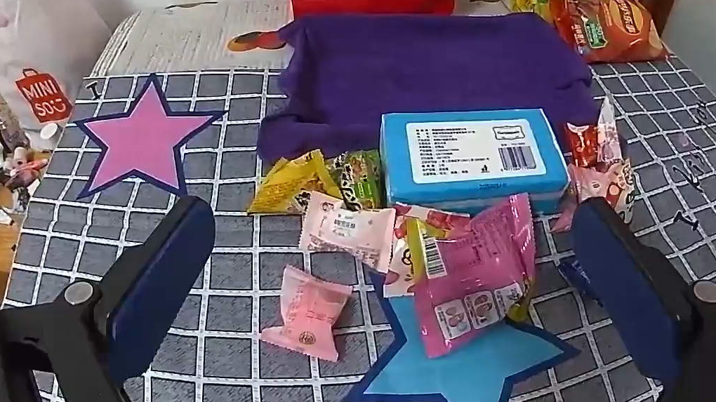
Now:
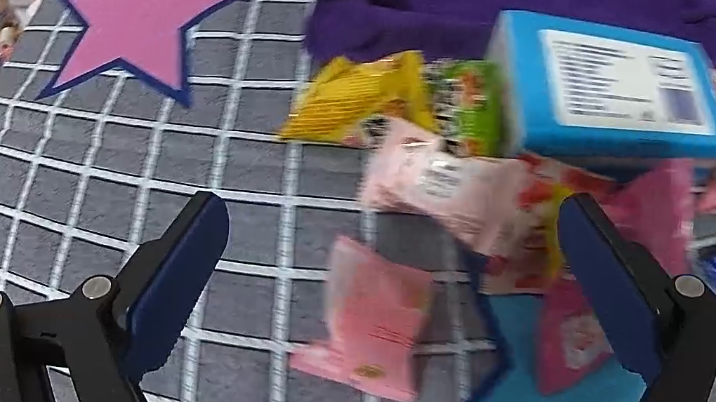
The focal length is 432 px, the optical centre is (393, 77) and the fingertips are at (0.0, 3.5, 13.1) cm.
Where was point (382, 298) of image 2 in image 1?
[315, 301]
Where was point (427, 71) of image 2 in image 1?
[337, 161]
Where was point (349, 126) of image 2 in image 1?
[287, 200]
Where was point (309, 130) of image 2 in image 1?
[264, 205]
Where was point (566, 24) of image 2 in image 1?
[429, 116]
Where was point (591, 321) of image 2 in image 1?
[457, 307]
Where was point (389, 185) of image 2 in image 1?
[316, 234]
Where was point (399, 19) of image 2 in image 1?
[318, 130]
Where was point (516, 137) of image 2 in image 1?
[388, 195]
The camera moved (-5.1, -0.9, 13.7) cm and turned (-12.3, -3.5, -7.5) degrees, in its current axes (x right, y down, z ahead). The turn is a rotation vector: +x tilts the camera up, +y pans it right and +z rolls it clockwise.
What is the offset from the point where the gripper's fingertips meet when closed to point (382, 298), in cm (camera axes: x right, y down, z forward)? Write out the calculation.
Match in image 1: (315, 301)
Lens distortion: too large to triangulate
Estimated depth ≈ 17.2 cm
Right of the camera ≈ -0.5 cm
Down from the camera ≈ 9.7 cm
Offset = (right, down, depth) − fingertips = (-0.5, 9.7, 17.2) − (0.0, 3.5, 13.1) = (-0.5, 6.2, 4.1) cm
If I closed now, would that point be between the fingertips? no
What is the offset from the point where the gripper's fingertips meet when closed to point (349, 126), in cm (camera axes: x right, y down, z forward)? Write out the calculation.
Match in image 1: (287, 200)
Lens distortion: too large to triangulate
Estimated depth ≈ 22.2 cm
Right of the camera = (x − centre x) × depth ÷ focal length = (349 − 393) × 22.2 ÷ 432 = -2.3 cm
Down from the camera = (y − centre y) × depth ÷ focal length = (126 − 77) × 22.2 ÷ 432 = 2.5 cm
Offset = (right, down, depth) − fingertips = (-2.3, 2.5, 22.2) − (0.0, 3.5, 13.1) = (-2.3, -1.0, 9.1) cm
If I closed now, would that point be between the fingertips? no
